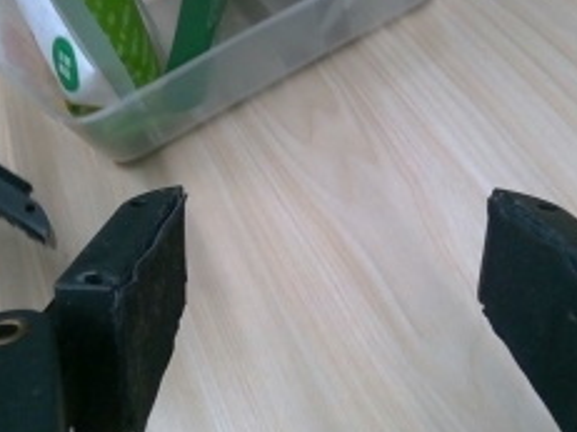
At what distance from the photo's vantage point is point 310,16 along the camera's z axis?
0.869ft

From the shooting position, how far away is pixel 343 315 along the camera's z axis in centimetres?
23.4

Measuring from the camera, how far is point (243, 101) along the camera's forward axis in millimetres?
303

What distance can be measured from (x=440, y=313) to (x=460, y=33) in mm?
158

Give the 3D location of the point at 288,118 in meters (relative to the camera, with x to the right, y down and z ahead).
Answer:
(0.000, -0.053, 0.291)

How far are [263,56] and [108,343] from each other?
0.226m

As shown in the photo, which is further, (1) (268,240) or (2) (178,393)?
(1) (268,240)

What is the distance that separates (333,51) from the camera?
30.7 centimetres

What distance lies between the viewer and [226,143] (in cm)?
29.2

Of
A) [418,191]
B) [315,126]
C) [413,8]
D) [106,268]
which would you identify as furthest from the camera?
[413,8]

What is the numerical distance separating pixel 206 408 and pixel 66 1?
0.568 feet

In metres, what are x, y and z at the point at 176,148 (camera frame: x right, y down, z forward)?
(-0.062, -0.037, 0.298)

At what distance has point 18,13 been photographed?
303mm

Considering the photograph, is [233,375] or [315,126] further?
[315,126]

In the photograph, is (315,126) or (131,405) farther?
(315,126)

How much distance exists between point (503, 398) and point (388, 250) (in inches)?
2.89

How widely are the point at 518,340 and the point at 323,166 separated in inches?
7.36

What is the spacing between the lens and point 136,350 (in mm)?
75

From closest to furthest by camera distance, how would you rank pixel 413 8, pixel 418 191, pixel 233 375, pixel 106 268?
pixel 106 268, pixel 233 375, pixel 418 191, pixel 413 8

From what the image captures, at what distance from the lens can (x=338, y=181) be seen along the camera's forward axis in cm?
26.6

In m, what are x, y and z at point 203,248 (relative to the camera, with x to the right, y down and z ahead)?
(-0.041, 0.015, 0.265)

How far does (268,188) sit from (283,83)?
6.9 centimetres

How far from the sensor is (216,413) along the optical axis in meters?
0.227
